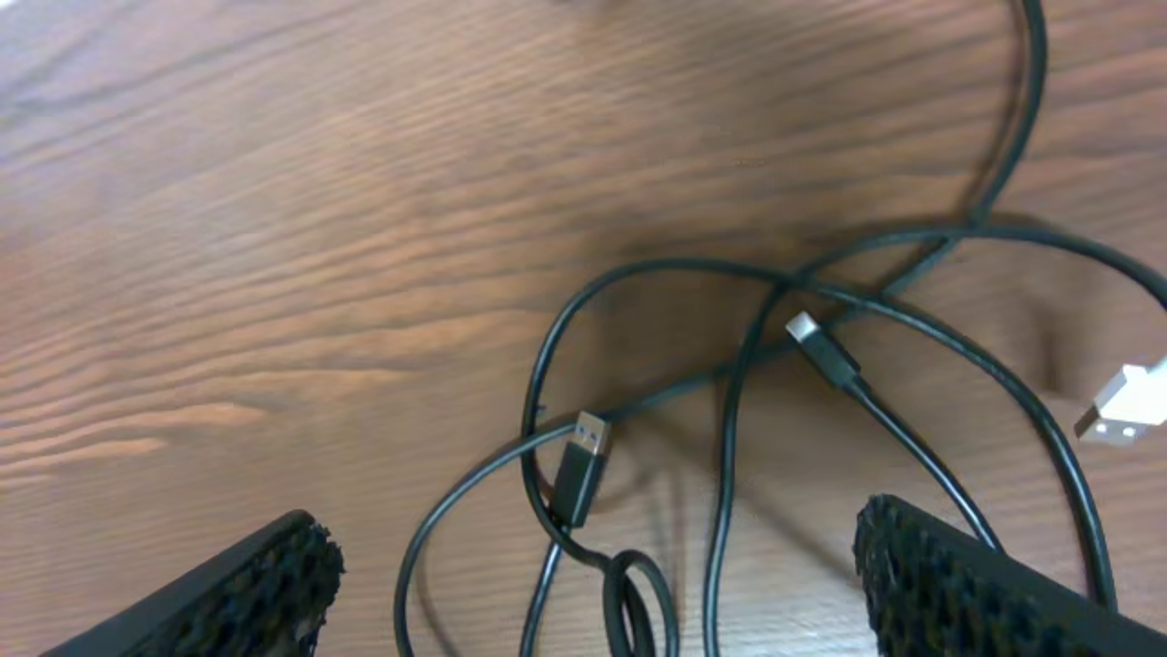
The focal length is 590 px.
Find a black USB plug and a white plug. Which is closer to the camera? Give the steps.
Black USB plug: at (586, 453), depth ~ 20.7 cm
White plug: at (1127, 409), depth ~ 16.8 cm
Depths: 16.8 < 20.7
Closer to the camera: white plug
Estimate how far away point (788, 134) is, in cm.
21.9
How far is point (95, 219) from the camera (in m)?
0.331
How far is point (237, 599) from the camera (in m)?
0.071
